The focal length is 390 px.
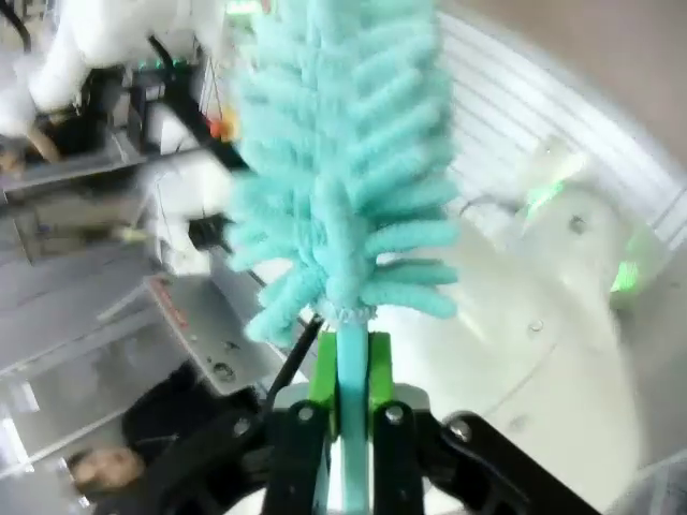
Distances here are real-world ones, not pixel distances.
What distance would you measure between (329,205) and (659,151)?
0.407 metres

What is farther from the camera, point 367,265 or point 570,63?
point 570,63

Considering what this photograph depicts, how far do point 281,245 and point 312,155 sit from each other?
2.7cm

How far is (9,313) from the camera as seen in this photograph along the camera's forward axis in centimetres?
201.7

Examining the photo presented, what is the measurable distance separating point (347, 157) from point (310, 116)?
0.015 metres

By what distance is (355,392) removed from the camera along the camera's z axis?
0.389 feet

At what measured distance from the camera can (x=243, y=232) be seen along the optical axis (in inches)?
4.51

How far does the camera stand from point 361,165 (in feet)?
0.323

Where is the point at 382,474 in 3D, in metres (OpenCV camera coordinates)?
(0.009, 0.048, 0.080)

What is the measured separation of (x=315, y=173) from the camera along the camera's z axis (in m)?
0.102

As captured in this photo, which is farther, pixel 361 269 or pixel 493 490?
pixel 361 269

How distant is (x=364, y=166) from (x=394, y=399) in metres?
0.066

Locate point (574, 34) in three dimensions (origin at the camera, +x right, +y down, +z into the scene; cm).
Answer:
(26.1, -25.9, 32.6)

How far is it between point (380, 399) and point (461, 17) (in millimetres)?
493

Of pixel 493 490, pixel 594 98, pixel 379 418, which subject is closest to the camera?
pixel 493 490

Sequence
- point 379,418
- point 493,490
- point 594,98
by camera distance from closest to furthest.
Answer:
point 493,490 → point 379,418 → point 594,98

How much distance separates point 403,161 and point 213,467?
0.091m

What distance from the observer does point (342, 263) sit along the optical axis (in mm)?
102

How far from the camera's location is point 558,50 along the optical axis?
34.6 cm

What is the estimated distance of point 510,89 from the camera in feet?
1.335

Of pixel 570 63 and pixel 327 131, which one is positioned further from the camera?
pixel 570 63

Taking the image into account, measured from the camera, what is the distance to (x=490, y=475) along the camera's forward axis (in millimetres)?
79

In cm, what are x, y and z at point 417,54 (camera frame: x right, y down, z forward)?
(2.0, -5.6, 9.1)
